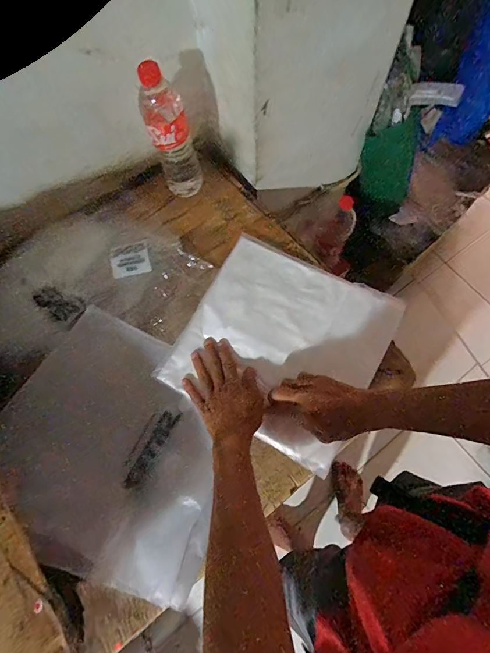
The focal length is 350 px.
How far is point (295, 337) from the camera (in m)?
0.546
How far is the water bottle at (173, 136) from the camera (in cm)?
56.5
